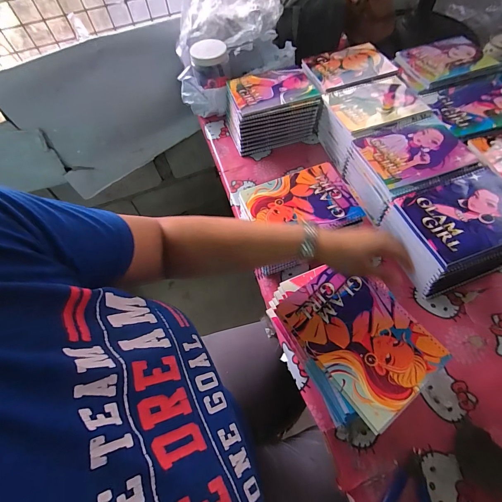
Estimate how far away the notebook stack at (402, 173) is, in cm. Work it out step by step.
Opposite edges: (351, 192), (453, 134)
Physical span ≈ 25.4 cm
Apparent span = √((453 − 351)² + (192 − 134)²) = 117 px
Focal length ≈ 290 px
Distance from the camera = focal length × physical span ÷ apparent span = 290 × 25.4 ÷ 117 = 63.0 cm
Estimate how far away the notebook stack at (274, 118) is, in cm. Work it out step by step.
Opposite edges: (227, 112), (318, 112)
Physical span ≈ 24.2 cm
Apparent span = 318 − 227 = 91 px
Distance from the camera = focal length × physical span ÷ apparent span = 290 × 24.2 ÷ 91 = 77.1 cm
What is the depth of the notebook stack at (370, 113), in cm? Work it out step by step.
Opposite edges: (332, 135), (428, 106)
Physical span ≈ 24.2 cm
Apparent span = √((428 − 332)² + (135 − 106)²) = 100 px
Distance from the camera = focal length × physical span ÷ apparent span = 290 × 24.2 ÷ 100 = 70.2 cm
